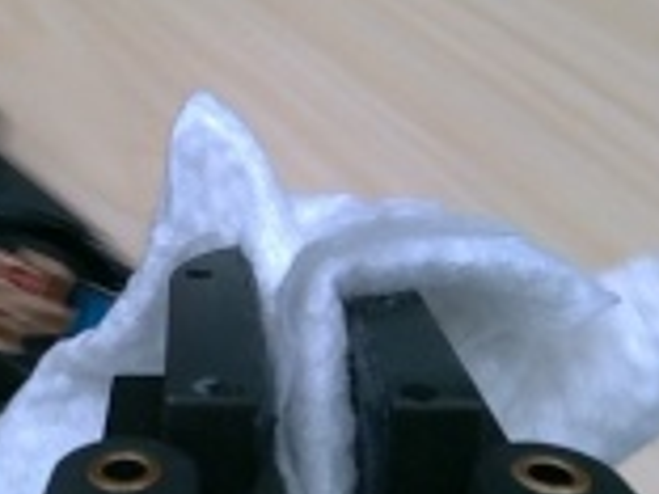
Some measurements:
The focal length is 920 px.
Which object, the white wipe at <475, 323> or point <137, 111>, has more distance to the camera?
It's point <137, 111>.
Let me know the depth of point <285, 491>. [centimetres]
Somewhere near 8.3 centimetres.
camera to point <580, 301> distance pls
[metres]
0.099 metres, roughly.
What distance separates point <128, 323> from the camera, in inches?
It's 4.2 inches away.
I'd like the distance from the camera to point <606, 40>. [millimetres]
Its depth is about 297 millimetres.
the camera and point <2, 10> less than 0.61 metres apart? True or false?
True
